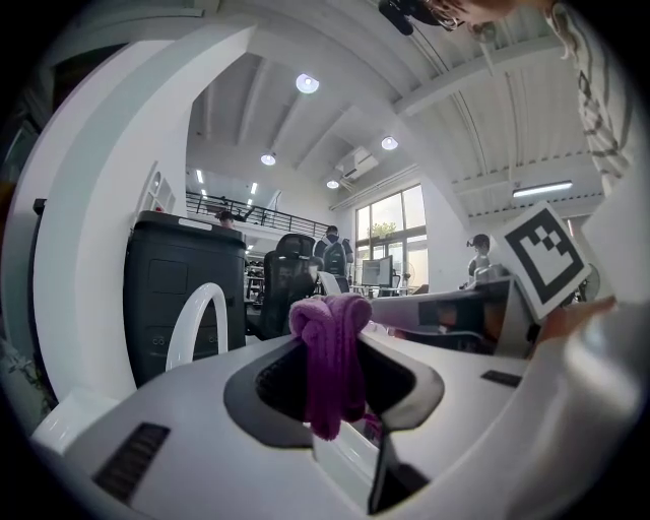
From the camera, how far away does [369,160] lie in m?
4.88

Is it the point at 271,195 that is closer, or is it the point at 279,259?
the point at 279,259

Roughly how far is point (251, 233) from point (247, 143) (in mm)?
3350

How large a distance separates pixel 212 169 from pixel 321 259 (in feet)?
19.33

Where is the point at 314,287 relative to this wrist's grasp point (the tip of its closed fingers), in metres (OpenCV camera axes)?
(-0.110, 0.170, 1.072)

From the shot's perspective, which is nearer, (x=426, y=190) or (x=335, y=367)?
(x=335, y=367)

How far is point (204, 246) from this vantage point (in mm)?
529

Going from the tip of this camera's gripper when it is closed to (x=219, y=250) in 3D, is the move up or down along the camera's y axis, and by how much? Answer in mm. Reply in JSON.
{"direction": "up", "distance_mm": 92}

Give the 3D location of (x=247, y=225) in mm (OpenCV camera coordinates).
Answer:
(-2809, -1172, 4969)

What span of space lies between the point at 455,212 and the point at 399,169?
8.933 ft

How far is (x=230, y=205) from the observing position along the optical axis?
190.75 inches

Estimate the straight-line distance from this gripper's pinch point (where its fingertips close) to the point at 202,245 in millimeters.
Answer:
668

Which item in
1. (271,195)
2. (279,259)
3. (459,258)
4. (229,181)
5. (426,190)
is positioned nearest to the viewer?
(279,259)

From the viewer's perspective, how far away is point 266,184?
545.7 cm

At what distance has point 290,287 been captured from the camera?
1.05 meters

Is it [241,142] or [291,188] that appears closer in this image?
[241,142]

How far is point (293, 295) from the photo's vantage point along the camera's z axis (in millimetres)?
1065

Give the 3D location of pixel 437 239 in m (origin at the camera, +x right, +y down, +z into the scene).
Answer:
(3.247, -0.598, 3.970)

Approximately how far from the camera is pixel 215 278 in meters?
0.56

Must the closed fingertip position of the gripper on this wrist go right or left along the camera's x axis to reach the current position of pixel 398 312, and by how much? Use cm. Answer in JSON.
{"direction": "right", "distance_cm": 5.0}

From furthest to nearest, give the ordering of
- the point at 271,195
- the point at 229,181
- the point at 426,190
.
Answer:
1. the point at 271,195
2. the point at 229,181
3. the point at 426,190

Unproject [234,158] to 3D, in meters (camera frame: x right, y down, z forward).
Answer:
(-3.344, -3.606, 4.429)

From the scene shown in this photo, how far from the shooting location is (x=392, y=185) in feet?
16.95

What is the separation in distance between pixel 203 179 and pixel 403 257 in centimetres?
767.2

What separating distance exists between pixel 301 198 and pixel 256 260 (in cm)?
324.4

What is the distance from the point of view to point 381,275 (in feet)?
7.34

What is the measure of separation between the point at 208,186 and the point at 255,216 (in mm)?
2133
